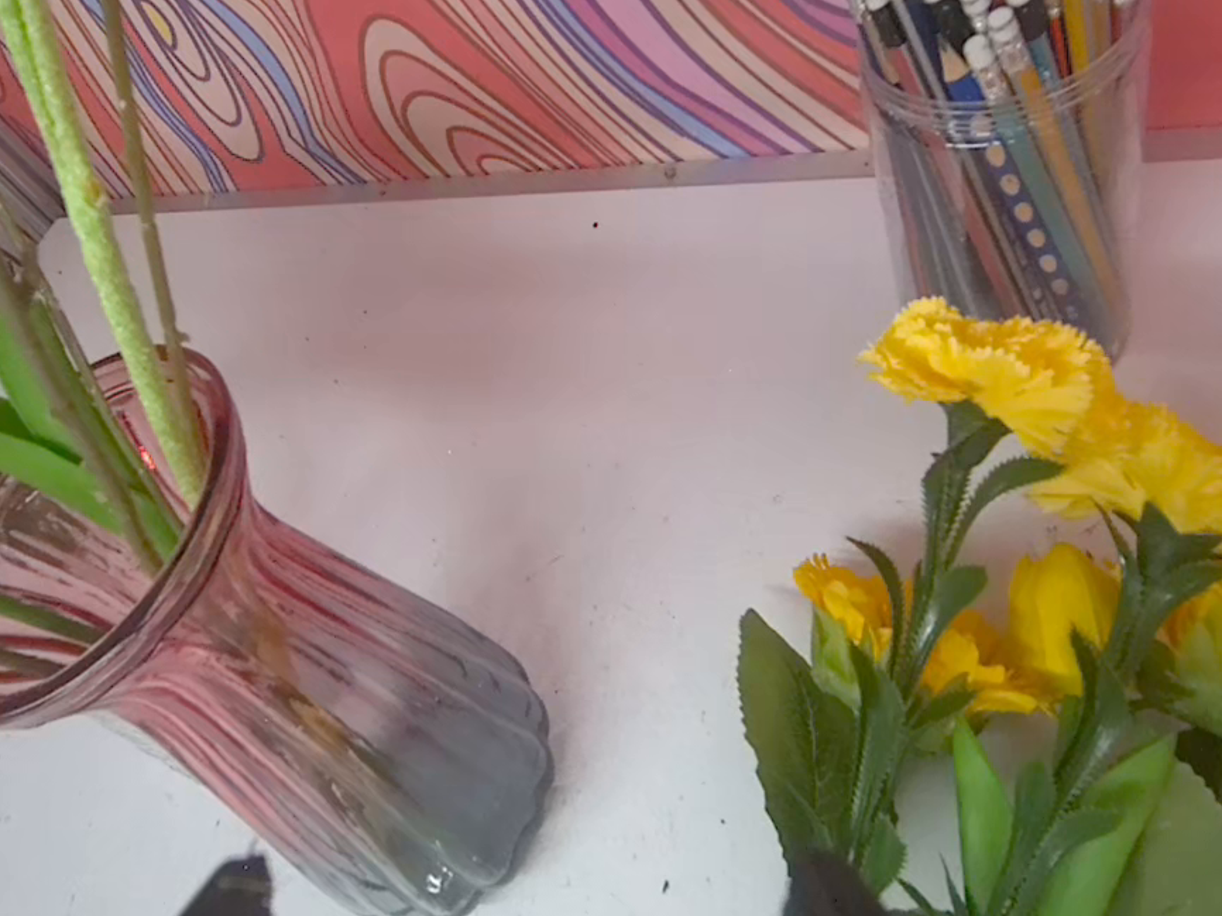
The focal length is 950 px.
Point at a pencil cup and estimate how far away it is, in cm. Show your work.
Position in the image: (1009, 175)
Edge pixels: (876, 168), (1136, 182)
Size in pixels = sqrt((1136 - 876)^2 + (182 - 168)^2) = 260 px
Physical size: about 8.5 cm
Distance from the camera = focal length * physical size / size in pixels = 950 * 8.5 / 260 = 31.1 cm
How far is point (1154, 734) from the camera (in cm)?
26.7
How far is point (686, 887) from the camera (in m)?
0.34
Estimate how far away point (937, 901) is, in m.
0.30
